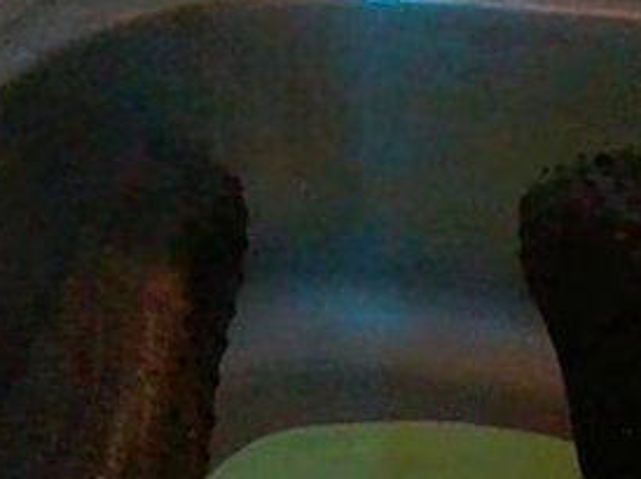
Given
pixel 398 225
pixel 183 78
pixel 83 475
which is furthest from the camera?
pixel 398 225

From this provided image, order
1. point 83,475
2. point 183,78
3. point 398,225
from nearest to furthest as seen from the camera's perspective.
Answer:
point 83,475
point 183,78
point 398,225

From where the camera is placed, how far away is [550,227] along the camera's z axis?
0.10 meters

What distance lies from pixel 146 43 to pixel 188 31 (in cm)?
1.9

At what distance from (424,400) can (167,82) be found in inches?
6.68

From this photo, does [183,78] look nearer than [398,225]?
Yes

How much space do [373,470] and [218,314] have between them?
0.29 meters

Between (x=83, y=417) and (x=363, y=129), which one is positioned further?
(x=363, y=129)

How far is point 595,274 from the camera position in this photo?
88 millimetres

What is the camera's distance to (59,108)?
0.32 metres

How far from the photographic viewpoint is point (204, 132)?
0.38 metres

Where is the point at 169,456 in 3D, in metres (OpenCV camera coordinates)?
(-0.010, 0.015, 0.067)

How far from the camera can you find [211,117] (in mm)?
375

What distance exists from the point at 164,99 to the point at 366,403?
0.15m

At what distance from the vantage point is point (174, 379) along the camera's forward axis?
0.07 m

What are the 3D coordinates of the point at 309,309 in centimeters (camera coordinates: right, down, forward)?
(-0.5, 3.0, 42.4)

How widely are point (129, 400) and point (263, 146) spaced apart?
1.078ft

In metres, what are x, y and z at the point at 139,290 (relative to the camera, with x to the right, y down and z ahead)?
(-0.014, 0.004, 0.073)

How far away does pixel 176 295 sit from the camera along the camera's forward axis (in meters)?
0.07

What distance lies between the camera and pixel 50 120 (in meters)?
0.31

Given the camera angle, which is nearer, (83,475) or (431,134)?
(83,475)

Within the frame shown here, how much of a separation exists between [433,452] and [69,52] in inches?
7.98

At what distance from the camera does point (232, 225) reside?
3.78 inches
